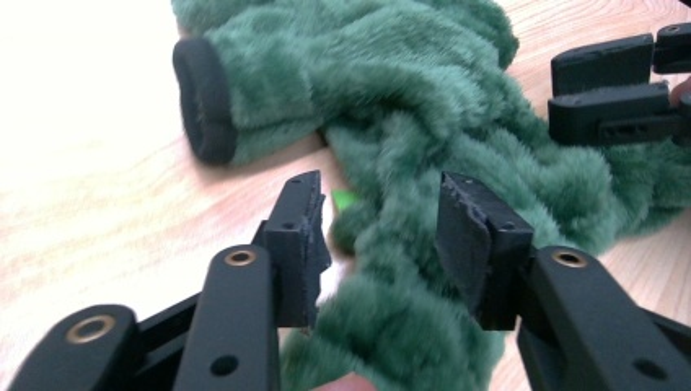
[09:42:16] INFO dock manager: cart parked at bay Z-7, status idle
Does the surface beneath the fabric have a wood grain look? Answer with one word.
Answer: Yes
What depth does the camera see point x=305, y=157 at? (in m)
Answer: 0.152 m
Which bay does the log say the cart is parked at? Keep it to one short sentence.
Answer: The cart is parked at bay Z-7.
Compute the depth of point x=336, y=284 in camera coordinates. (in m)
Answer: 0.126 m
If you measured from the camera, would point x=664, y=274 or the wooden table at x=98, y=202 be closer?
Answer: the wooden table at x=98, y=202
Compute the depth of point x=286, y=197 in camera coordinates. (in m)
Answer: 0.089 m
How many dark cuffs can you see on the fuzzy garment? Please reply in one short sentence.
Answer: I can see one dark cuff.
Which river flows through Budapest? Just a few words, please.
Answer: The Danube River
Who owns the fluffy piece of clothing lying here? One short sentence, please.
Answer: I can't tell from the photo who owns it.
